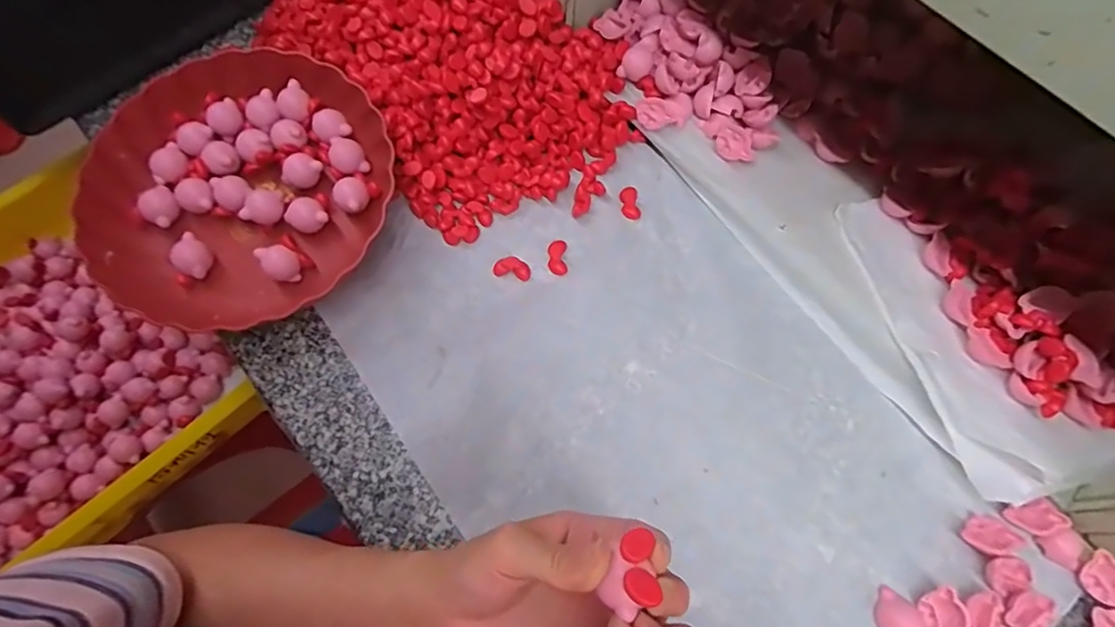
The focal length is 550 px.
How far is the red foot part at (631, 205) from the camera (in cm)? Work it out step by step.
Endpoints: (627, 186), (633, 220)
Actual size ≈ 3.1 cm
Apparent size = √((633 - 627)² + (220 - 186)²) = 35 px
Distance from the camera = focal length × actual size / apparent size = 550 × 3.1 / 35 = 48.7 cm
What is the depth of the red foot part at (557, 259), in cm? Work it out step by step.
Endpoints: (556, 240), (558, 275)
Actual size ≈ 3.1 cm
Apparent size = √((558 - 556)² + (275 - 240)²) = 35 px
Distance from the camera = focal length × actual size / apparent size = 550 × 3.1 / 35 = 48.7 cm
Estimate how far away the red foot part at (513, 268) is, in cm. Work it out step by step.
Endpoints: (493, 265), (531, 272)
Actual size ≈ 3.2 cm
Apparent size = √((531 - 493)² + (272 - 265)²) = 39 px
Distance from the camera = focal length × actual size / apparent size = 550 × 3.2 / 39 = 45.1 cm
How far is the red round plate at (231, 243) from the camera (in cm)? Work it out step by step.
Endpoints: (78, 189), (394, 189)
Actual size ≈ 26.2 cm
Apparent size = 394 - 78 = 316 px
Distance from the camera = focal length × actual size / apparent size = 550 × 26.2 / 316 = 45.6 cm
